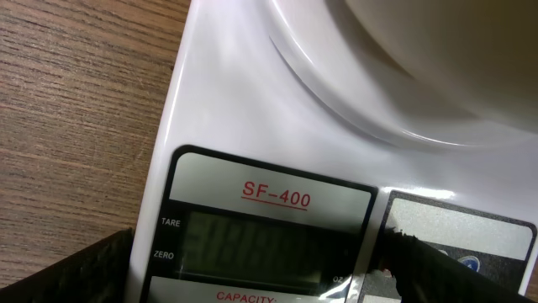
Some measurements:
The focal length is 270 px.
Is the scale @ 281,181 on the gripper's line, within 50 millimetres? yes
